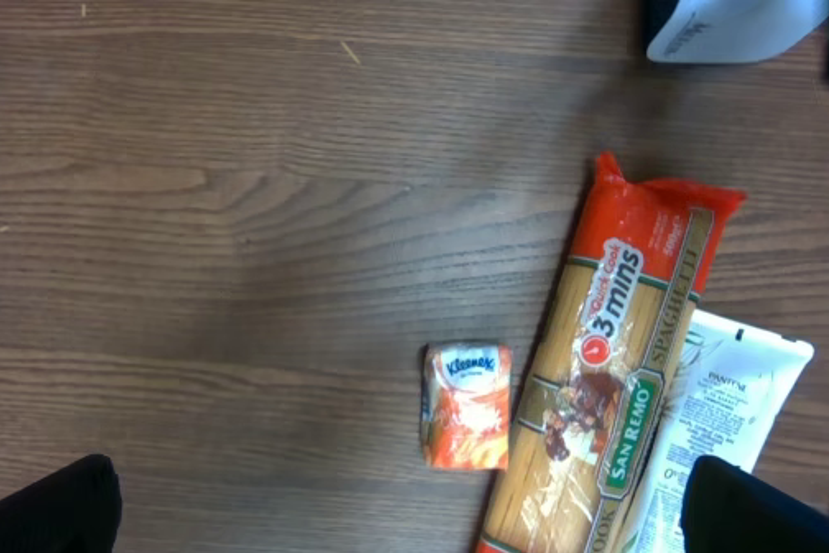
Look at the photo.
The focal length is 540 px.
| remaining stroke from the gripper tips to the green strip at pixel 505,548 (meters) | 0.15 |
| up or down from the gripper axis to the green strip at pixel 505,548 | down |
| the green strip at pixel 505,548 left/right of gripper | right |
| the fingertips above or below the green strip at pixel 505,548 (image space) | above |
